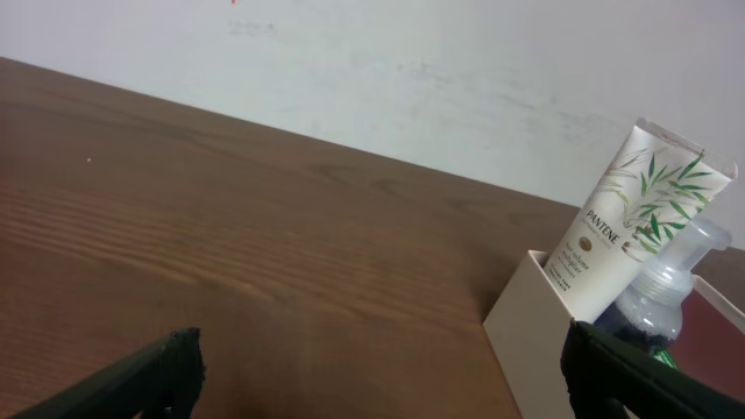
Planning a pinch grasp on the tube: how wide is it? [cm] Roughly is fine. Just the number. 5
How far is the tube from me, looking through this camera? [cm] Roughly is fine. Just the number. 22
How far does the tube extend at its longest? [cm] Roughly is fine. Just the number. 12
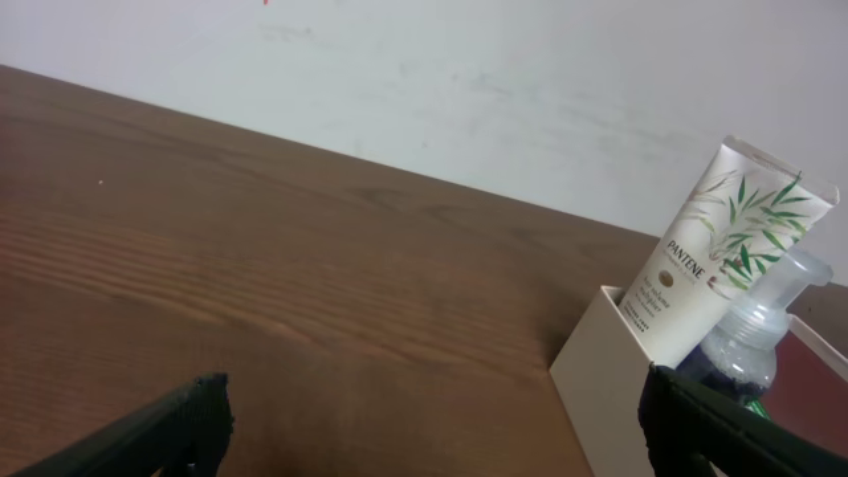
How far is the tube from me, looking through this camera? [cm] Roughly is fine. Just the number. 22
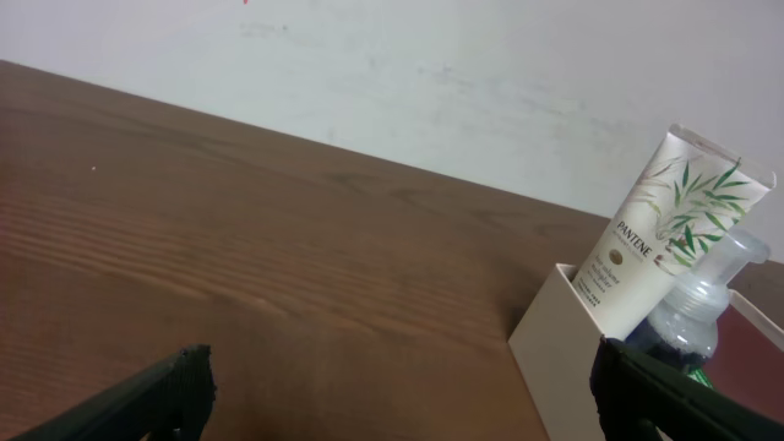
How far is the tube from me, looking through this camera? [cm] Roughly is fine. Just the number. 22
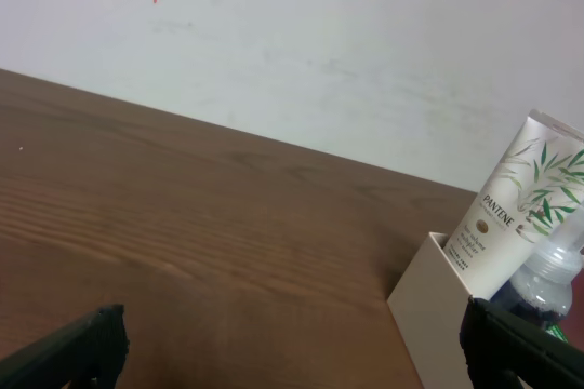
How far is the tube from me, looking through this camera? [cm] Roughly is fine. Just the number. 22
